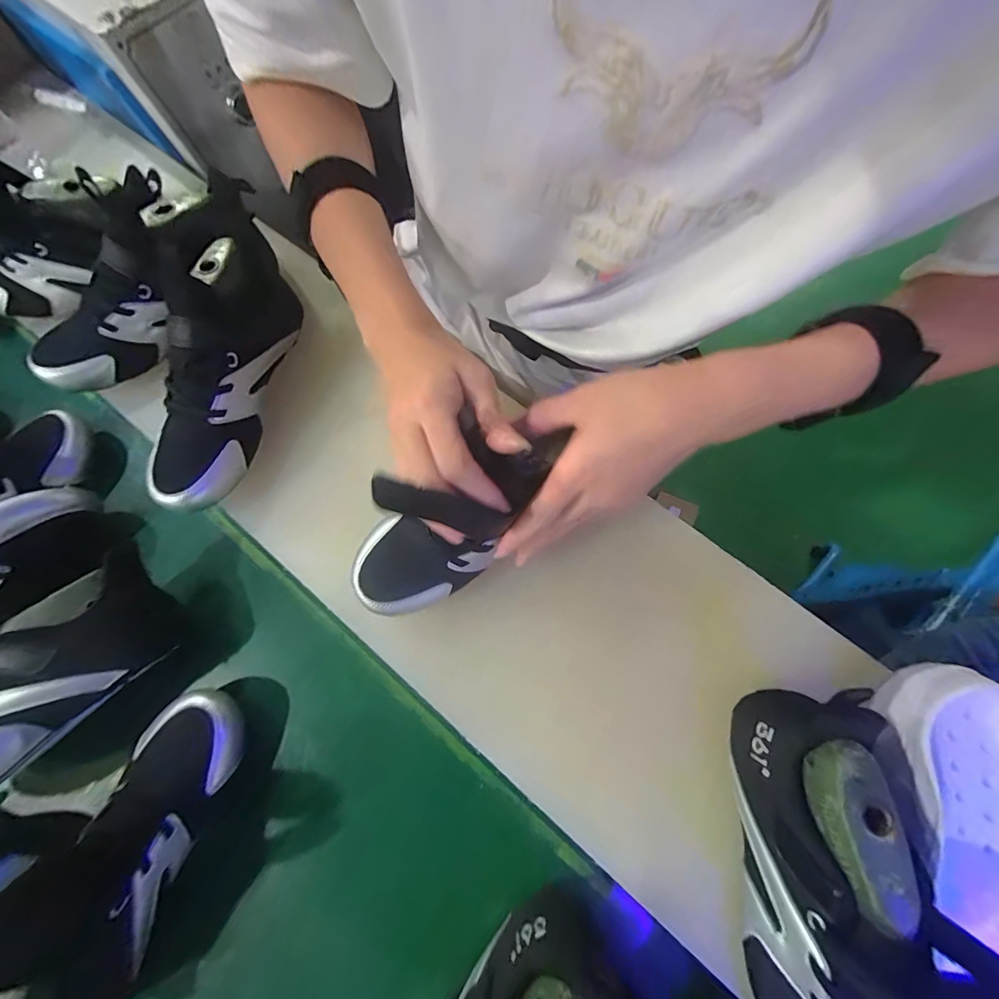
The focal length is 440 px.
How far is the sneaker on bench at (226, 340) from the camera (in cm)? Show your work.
Edge pixels: (221, 172), (212, 504)
Actual size ≈ 27.1 cm
Apparent size = sqrt((221 - 212)^2 + (504 - 172)^2) = 332 px
Depth = focal length * actual size / apparent size = 440 * 27.1 / 332 = 35.9 cm
